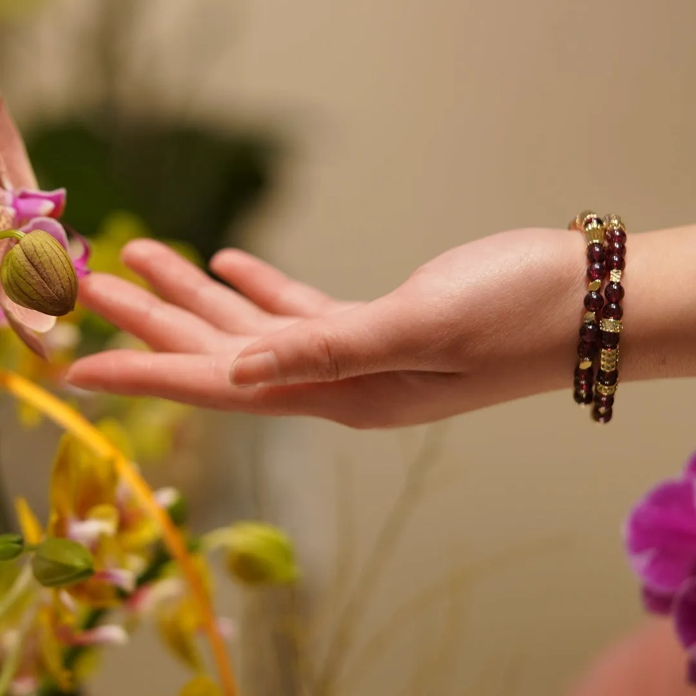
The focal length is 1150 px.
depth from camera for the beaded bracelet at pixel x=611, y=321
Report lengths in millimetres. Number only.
358
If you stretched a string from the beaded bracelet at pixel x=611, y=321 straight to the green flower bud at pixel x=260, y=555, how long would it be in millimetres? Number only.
130
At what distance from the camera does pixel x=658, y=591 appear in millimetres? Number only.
358
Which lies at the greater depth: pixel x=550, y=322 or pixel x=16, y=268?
pixel x=550, y=322
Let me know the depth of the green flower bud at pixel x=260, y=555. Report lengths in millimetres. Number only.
348
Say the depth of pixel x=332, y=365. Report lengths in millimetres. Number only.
337
